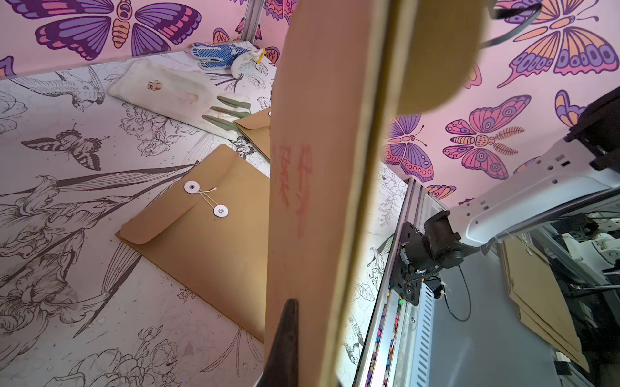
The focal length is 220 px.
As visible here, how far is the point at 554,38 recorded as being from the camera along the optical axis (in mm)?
454

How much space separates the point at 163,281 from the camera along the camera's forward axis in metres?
0.30

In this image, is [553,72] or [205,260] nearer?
[205,260]

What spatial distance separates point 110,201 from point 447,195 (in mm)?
876

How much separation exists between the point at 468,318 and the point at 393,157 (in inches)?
18.30

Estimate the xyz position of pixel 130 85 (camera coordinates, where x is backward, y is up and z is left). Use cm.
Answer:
(-43.4, 19.4, 33.7)

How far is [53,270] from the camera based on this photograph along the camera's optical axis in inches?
10.16

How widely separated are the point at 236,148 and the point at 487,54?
62.3 centimetres

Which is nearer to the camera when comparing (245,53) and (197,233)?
(197,233)

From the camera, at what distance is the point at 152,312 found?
10.98 inches

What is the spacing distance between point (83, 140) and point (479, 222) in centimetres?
66.0

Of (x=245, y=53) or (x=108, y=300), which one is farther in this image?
(x=245, y=53)

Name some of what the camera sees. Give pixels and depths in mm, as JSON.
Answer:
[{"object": "blue-dotted glove", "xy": [218, 55], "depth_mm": 607}, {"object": "white glove", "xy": [175, 93], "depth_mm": 476}]

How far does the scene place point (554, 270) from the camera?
2.830ft

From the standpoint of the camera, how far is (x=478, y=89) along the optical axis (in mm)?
554

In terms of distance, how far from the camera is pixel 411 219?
0.62 m

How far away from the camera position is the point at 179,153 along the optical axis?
411 mm

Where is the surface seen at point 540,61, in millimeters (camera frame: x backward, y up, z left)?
(-479, 265, -528)
